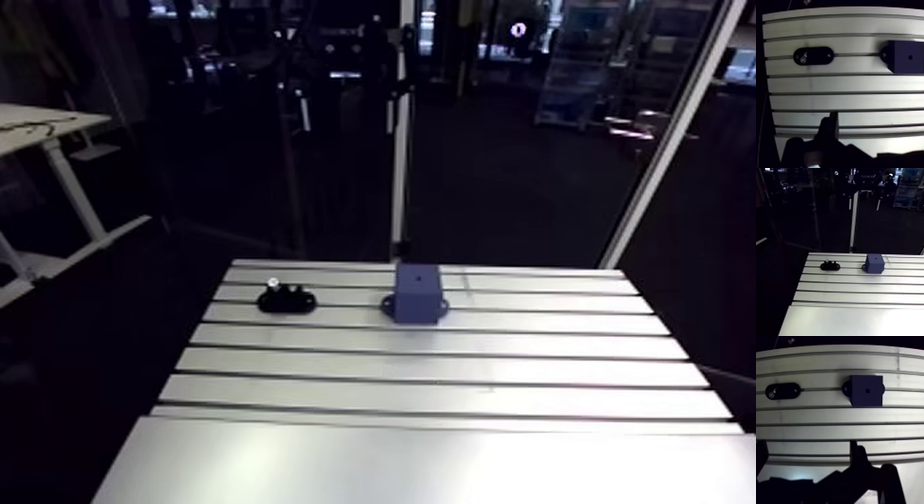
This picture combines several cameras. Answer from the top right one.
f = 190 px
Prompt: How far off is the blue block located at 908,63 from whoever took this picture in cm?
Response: 40.1 centimeters

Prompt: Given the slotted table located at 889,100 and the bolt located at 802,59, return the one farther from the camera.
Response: the slotted table

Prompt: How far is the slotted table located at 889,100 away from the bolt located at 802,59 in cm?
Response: 25.0 centimeters

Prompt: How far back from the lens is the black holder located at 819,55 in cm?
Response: 45.3 centimeters

